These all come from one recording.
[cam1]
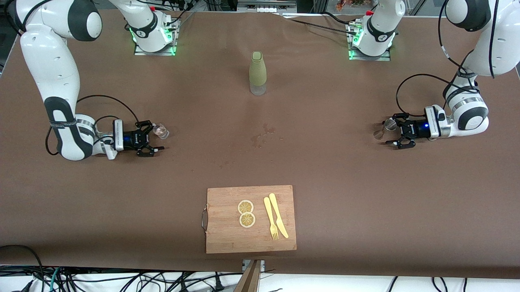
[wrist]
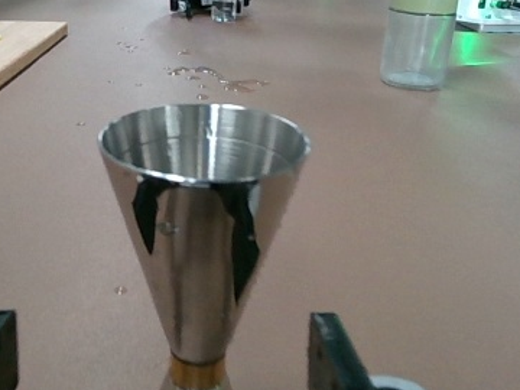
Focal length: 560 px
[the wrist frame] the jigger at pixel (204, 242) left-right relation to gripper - Right
